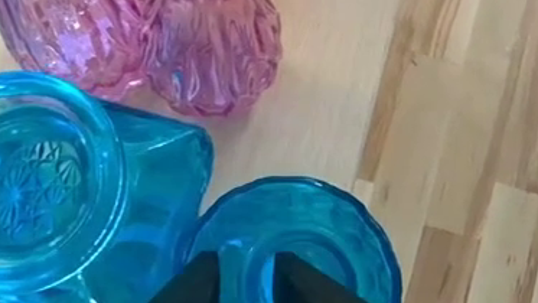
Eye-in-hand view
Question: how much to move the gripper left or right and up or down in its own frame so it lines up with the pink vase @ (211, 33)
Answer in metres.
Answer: It's 0.010 metres left and 0.051 metres up in the gripper's frame.

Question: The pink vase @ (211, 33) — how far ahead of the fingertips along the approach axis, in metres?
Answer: Still 0.073 metres.

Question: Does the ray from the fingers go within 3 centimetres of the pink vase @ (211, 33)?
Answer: No.

